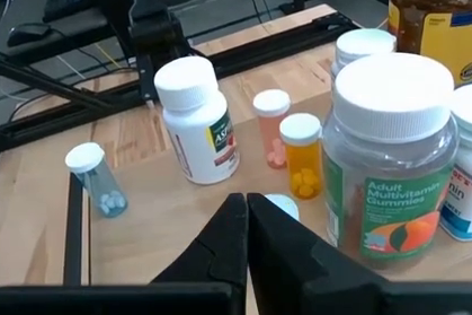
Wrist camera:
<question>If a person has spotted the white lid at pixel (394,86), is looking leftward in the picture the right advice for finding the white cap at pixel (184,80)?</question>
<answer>Yes</answer>
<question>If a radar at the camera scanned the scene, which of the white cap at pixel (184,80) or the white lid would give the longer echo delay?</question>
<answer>The white cap</answer>
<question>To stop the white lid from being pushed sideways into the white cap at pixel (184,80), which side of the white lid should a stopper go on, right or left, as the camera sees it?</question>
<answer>Left</answer>
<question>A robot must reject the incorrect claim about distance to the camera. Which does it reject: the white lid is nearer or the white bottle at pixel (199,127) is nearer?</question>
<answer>The white bottle is nearer</answer>
